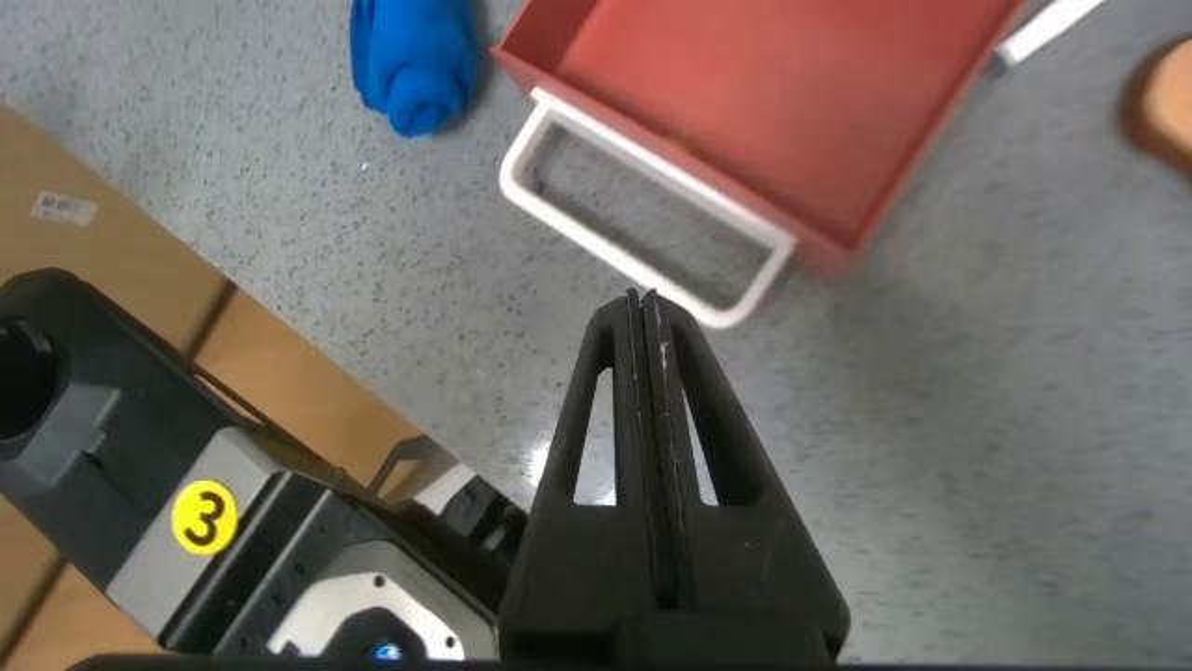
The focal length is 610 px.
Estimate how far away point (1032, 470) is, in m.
0.287
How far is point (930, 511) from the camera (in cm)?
29.5
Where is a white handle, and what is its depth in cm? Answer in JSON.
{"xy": [552, 112], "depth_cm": 31.2}
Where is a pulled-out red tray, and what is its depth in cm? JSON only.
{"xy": [785, 99], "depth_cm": 32.3}
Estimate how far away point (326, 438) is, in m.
1.281
